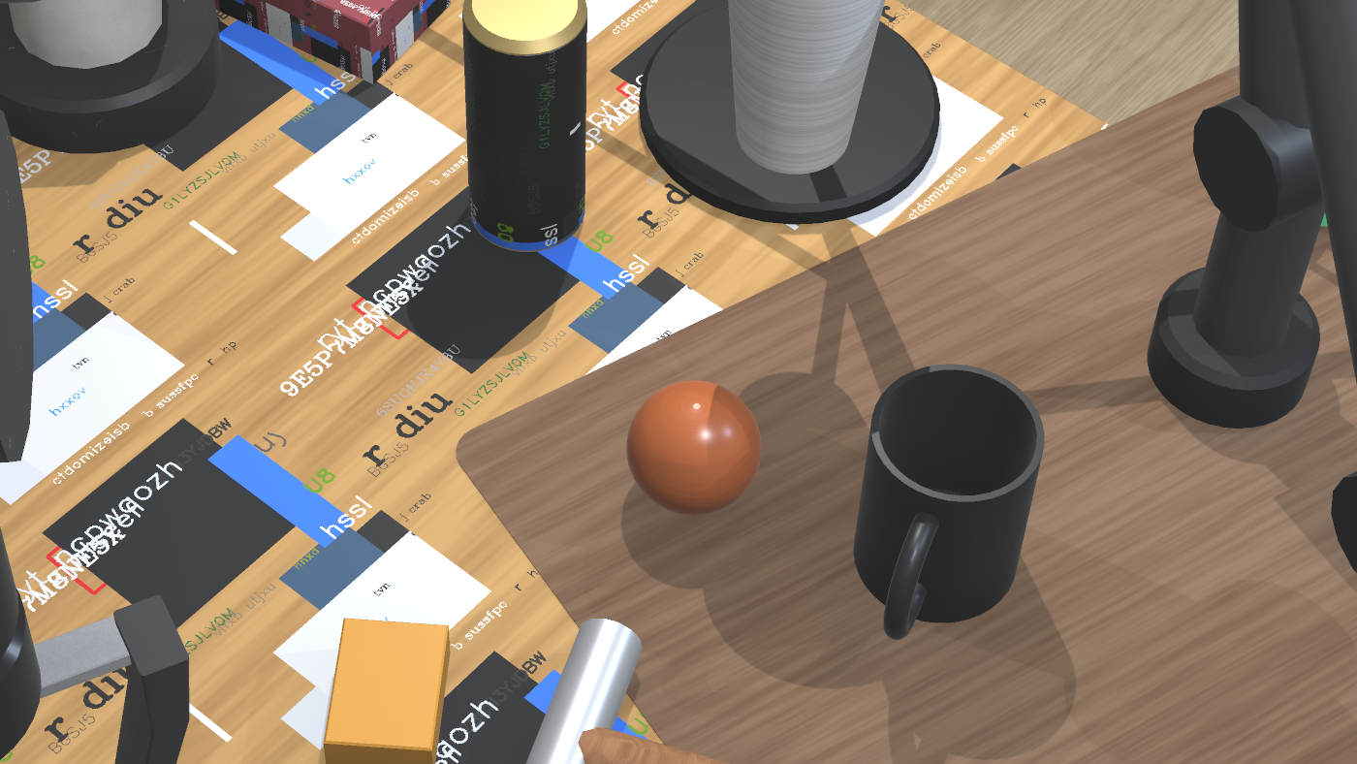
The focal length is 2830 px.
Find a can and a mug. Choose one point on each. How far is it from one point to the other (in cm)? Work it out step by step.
Can: at (525, 119), depth ≈ 121.5 cm
Mug: at (936, 531), depth ≈ 112.0 cm
Difference in the image plane ≈ 24.1 cm
Depth difference = 121.5 − 112.0 = 9.5 cm
Total distance = √(difference in the image plane² + depth difference²) = √(24.1² + 9.5²) = 25.9 cm
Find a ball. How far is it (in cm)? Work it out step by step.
Pixel: (694, 448)
Opposite edges: (652, 396), (735, 500)
Span in pixels = √((735 − 652)² + (500 − 396)²) = 133 px
True span ≈ 5.5 cm
Depth = focal length × true span / span in pixels = 2830 × 5.5 / 133 = 117.0 cm
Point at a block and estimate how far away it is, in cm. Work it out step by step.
Pixel: (387, 693)
Opposite edges: (332, 687), (443, 702)
Span in pixels = √((443 − 332)² + (702 − 687)²) = 112 px
True span ≈ 4.4 cm
Depth = focal length × true span / span in pixels = 2830 × 4.4 / 112 = 111.2 cm
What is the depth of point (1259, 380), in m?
1.21
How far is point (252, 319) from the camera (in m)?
1.26
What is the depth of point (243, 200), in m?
1.30
